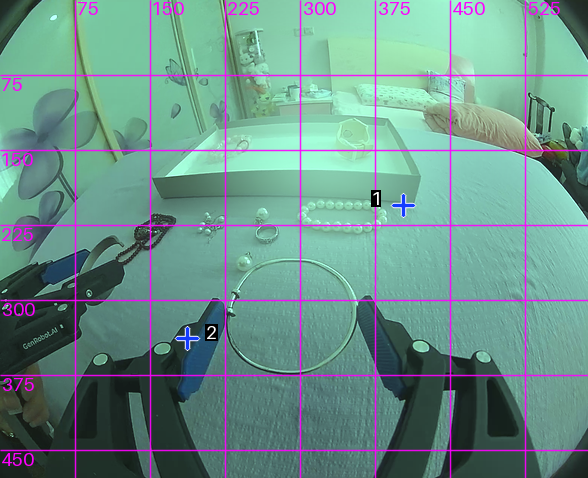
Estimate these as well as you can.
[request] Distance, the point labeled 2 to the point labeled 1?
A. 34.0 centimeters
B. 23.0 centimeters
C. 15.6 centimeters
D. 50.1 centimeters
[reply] B. 23.0 centimeters
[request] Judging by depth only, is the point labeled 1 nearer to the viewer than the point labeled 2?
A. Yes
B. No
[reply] B. No
